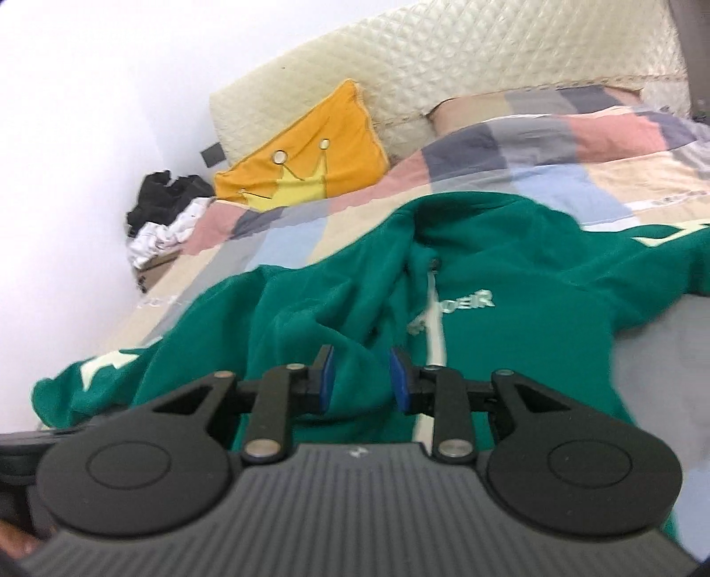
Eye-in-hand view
Question: Can the camera see the hoodie right now? (Y/N)
Answer: Y

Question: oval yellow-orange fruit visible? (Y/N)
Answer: N

